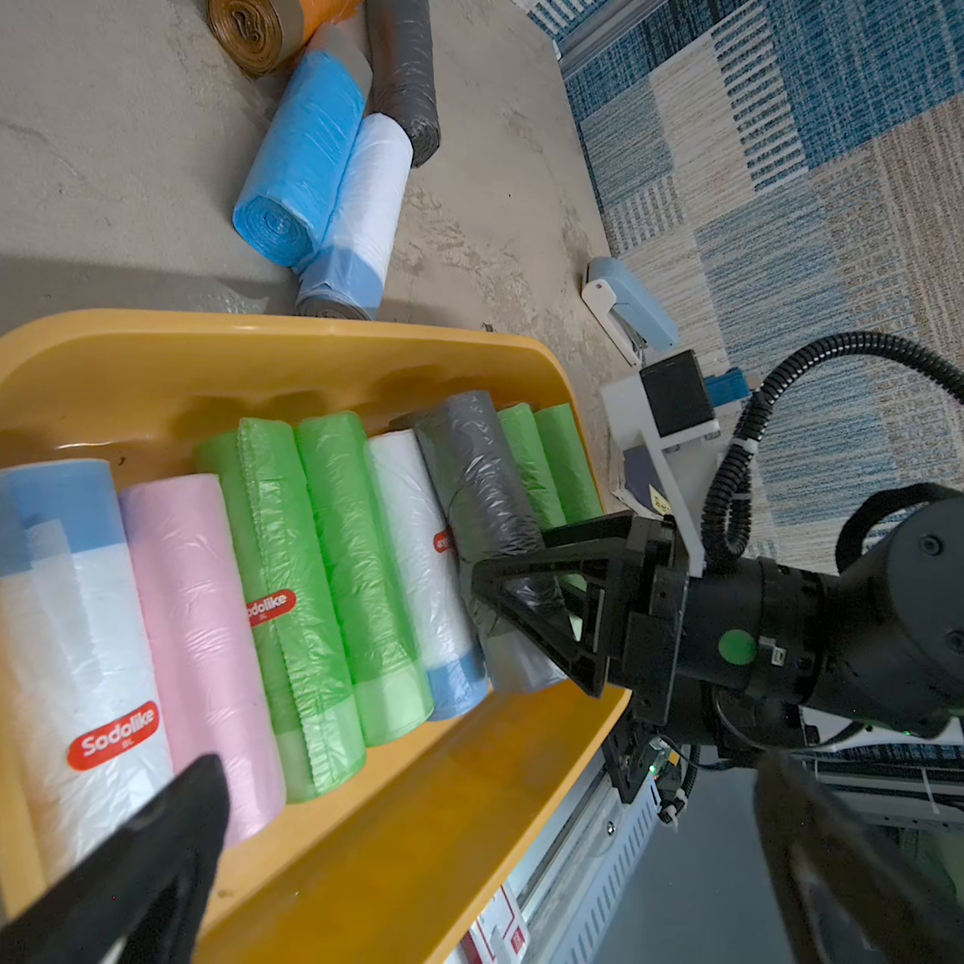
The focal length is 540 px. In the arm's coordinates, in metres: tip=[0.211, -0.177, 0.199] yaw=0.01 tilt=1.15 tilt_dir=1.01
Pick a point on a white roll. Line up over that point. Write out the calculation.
White roll: at (83, 633)
Going straight down, the gripper lands at: (163, 746)
Gap right in the image ≈ -0.032 m
Gap up in the image ≈ 0.031 m
Image right, in the arm's axes = (cos(yaw), sin(yaw)) = (cos(0.01), sin(0.01)) = (1.000, 0.010)
Image up, in the arm's axes = (-sin(yaw), cos(yaw)) = (-0.010, 1.000)
Move = gap right × image right + gap up × image up = -0.032 × (1.000, 0.010) + 0.031 × (-0.010, 1.000) = (-0.032, 0.031) m
Goal = tip + move = (0.211, -0.177) + (-0.032, 0.031) = (0.179, -0.146) m
Distance to move = √((-0.032)² + 0.031²) = 0.045 m
Lined up to begin with (within 0.02 m)? 0.045 ≥ 0.02, so no
